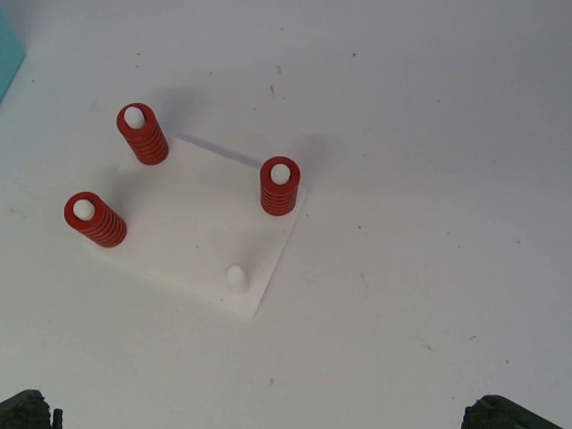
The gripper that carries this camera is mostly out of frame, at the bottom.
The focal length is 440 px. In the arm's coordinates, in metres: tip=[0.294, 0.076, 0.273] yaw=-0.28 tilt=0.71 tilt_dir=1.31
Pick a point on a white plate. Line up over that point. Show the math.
White plate: pixel (194, 239)
Going straight down, the gripper lands at: (261, 389)
Offset right in the image: about -0.055 m
Offset up in the image: about 0.126 m
Image right, in the arm's axes = (cos(yaw), sin(yaw)) = (cos(-0.28), sin(-0.28)) = (0.961, -0.276)
Image up, in the arm's axes = (-sin(yaw), cos(yaw)) = (0.276, 0.961)
Move = offset right * image right + offset up * image up = -0.055 * (0.961, -0.276) + 0.126 * (0.276, 0.961) = (-0.018, 0.136) m
Goal = tip + move = (0.294, 0.076) + (-0.018, 0.136) = (0.276, 0.212) m
Length of the move = sqrt((-0.018)^2 + 0.136^2) = 0.137 m
Lined up to begin with (within 0.02 m)? 0.137 >= 0.02, so no
